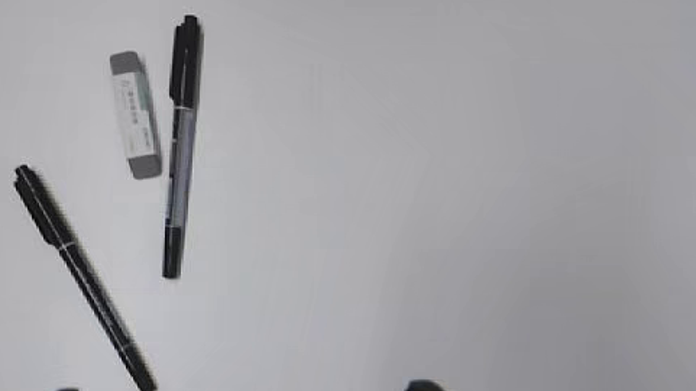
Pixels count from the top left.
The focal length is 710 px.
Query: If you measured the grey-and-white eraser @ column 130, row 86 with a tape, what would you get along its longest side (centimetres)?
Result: 6.5 cm
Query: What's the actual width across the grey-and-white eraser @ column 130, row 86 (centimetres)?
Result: 1.9 cm
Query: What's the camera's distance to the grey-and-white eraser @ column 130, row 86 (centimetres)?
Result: 37.3 cm
